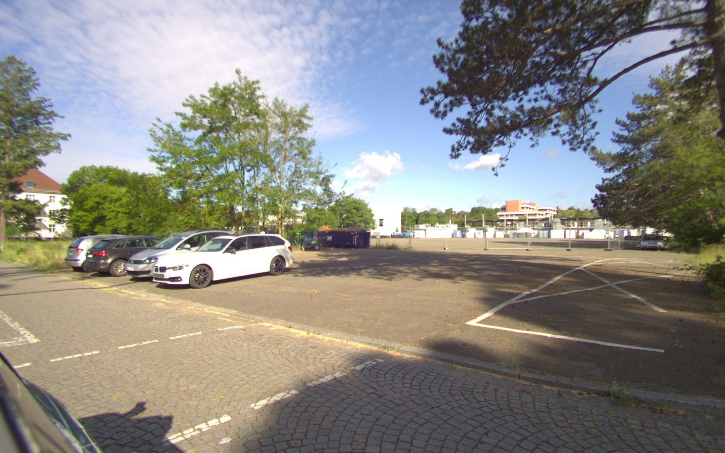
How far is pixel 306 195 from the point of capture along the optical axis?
79.7 feet

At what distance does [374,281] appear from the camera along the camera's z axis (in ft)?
37.0

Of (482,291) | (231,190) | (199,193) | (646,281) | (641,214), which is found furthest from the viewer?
(641,214)

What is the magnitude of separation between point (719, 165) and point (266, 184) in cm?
3621

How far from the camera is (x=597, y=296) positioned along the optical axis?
26.5ft

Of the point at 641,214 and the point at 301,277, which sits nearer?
the point at 301,277

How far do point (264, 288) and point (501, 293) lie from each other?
6132mm

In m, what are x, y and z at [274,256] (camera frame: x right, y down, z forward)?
(-2.79, 1.01, 12.69)

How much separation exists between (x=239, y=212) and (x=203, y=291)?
13.2 m

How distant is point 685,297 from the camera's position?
7.67 metres

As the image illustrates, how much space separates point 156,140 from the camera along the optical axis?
2060 cm

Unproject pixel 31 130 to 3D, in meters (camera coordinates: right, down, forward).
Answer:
(-54.38, -15.37, 63.00)

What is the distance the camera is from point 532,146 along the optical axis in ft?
38.7

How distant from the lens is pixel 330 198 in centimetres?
2337

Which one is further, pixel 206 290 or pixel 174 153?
pixel 174 153

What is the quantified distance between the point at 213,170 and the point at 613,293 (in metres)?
18.4

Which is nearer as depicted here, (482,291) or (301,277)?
(482,291)

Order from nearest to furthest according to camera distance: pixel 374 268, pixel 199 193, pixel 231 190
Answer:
pixel 374 268
pixel 199 193
pixel 231 190

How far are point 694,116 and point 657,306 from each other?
11182 millimetres

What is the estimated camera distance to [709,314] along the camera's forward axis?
628 cm

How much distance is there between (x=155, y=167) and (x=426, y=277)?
17.9 meters

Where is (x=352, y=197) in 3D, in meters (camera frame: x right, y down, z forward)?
(-0.31, -1.81, 25.48)

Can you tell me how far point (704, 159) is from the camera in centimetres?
2815
